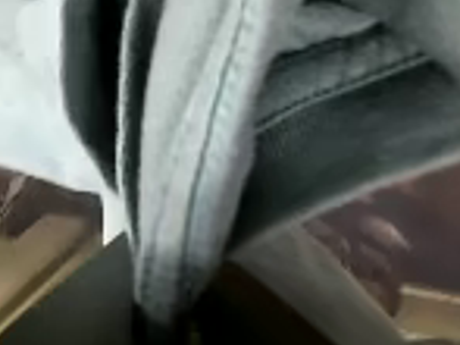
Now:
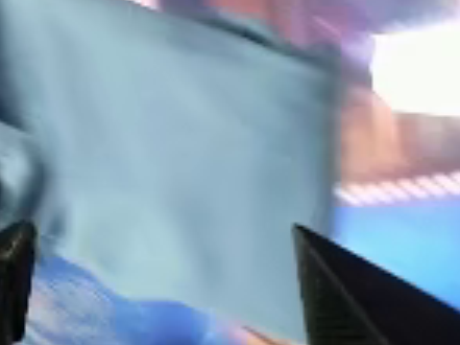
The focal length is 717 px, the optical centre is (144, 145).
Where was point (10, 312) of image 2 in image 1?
on the gripper
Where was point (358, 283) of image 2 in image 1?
on the gripper
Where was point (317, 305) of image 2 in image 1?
on the gripper
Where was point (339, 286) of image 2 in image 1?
on the gripper
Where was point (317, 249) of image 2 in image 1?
on the gripper
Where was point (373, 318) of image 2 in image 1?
on the gripper
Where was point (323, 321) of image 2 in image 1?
on the gripper
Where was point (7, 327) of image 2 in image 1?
on the gripper
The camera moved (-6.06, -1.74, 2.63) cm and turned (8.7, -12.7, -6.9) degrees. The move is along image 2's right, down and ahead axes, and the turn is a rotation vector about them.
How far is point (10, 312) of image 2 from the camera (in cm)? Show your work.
Same point in image 1: it moves with the camera, so can't triangulate
Depth ~ 15.0 cm
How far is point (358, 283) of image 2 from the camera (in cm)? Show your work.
Same point in image 1: it moves with the camera, so can't triangulate
Depth ~ 13.0 cm
